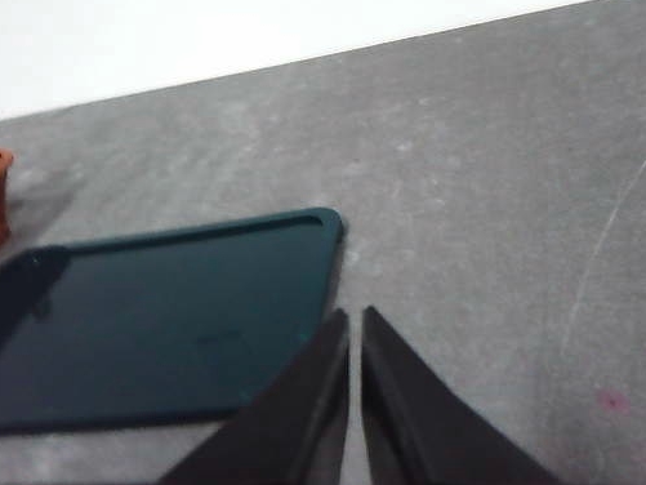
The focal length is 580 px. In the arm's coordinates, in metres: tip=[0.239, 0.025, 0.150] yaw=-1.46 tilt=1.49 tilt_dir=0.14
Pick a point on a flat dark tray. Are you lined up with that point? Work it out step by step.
Flat dark tray: pixel (150, 320)
Spot straight below the gripper: below the image
Gap right in the image ≈ -0.160 m
Gap up in the image ≈ 0.181 m
Image right, in the arm's axes = (cos(yaw), sin(yaw)) = (cos(-1.46), sin(-1.46)) = (0.111, -0.994)
Image up, in the arm's axes = (-sin(yaw), cos(yaw)) = (0.994, 0.111)
Move = gap right * image right + gap up * image up = -0.160 * (0.111, -0.994) + 0.181 * (0.994, 0.111) = (0.162, 0.179) m
Target = tip + move = (0.239, 0.025) + (0.162, 0.179) = (0.401, 0.204) m
Distance to move = sqrt(0.162^2 + 0.179^2) = 0.241 m
Lined up (within 0.02 m)? 0.241 >= 0.02, so no
